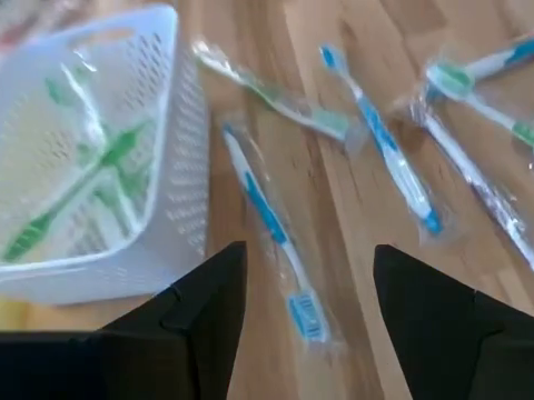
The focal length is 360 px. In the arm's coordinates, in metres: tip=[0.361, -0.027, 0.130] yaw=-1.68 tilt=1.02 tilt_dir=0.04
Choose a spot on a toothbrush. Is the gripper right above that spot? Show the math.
Toothbrush: at (407, 181)
Going straight down, the gripper lands at: (350, 358)
Offset right in the picture: about 0.050 m
Offset up in the picture: about 0.103 m
Picture right, in the arm's axes = (cos(yaw), sin(yaw)) = (cos(-1.68), sin(-1.68)) = (-0.109, -0.994)
Picture up, in the arm's axes = (-sin(yaw), cos(yaw)) = (0.994, -0.109)
Move = offset right * picture right + offset up * picture up = 0.050 * (-0.109, -0.994) + 0.103 * (0.994, -0.109) = (0.097, -0.061) m
Target = tip + move = (0.361, -0.027) + (0.097, -0.061) = (0.458, -0.088) m
Distance to move = sqrt(0.097^2 + (-0.061)^2) = 0.115 m
Lined up (within 0.02 m)? 0.115 >= 0.02, so no
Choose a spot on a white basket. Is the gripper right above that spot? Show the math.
White basket: at (11, 165)
Going straight down, the gripper lands at: (350, 358)
Offset right in the picture: about -0.225 m
Offset up in the picture: about 0.129 m
Picture right, in the arm's axes = (cos(yaw), sin(yaw)) = (cos(-1.68), sin(-1.68)) = (-0.109, -0.994)
Picture up, in the arm's axes = (-sin(yaw), cos(yaw)) = (0.994, -0.109)
Move = offset right * picture right + offset up * picture up = -0.225 * (-0.109, -0.994) + 0.129 * (0.994, -0.109) = (0.153, 0.210) m
Target = tip + move = (0.361, -0.027) + (0.153, 0.210) = (0.514, 0.183) m
Distance to move = sqrt(0.153^2 + 0.210^2) = 0.260 m
Lined up (within 0.02 m)? 0.260 >= 0.02, so no
